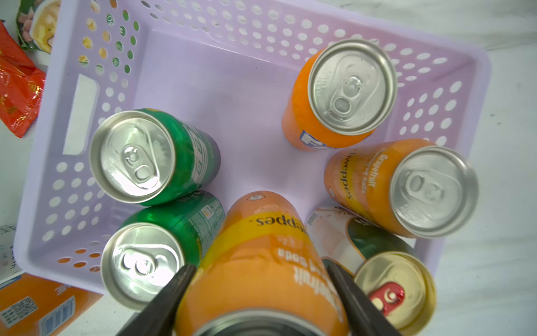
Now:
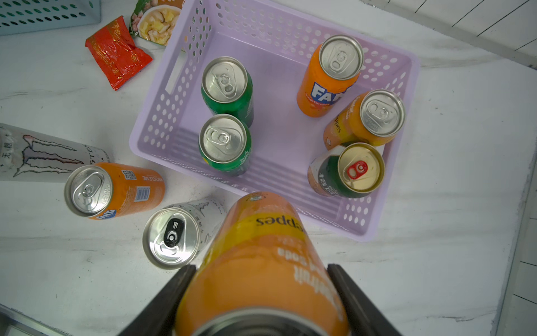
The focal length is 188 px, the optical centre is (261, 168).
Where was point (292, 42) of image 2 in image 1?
[267, 39]
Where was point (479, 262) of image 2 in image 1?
out of view
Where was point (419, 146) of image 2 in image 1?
hidden
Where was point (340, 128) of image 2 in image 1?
[351, 194]
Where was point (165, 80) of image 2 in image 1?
[57, 141]
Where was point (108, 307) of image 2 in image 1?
out of view
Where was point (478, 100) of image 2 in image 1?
out of view
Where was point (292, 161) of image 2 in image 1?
hidden
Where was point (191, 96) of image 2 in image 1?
hidden
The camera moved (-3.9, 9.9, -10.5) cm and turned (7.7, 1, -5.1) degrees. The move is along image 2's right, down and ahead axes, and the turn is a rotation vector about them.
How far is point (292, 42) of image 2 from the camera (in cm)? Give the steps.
Match in image 1: (267, 39)
Lens distortion: small, but non-square pixels can throw off triangulation
Depth by eye: about 31.2 cm
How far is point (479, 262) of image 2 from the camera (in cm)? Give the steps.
Match in image 1: out of view, so can't triangulate
Depth by eye: about 32.0 cm
